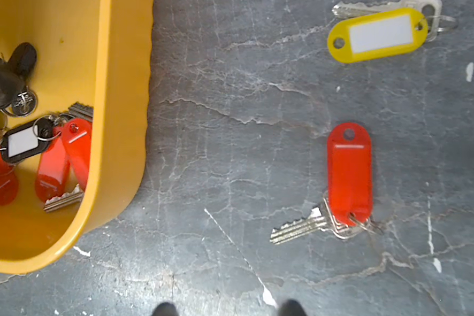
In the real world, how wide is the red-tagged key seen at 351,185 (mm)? ~22 millimeters
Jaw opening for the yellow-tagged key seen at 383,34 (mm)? ~22 millimeters
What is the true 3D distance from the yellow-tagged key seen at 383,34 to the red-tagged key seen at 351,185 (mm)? ~76 millimeters
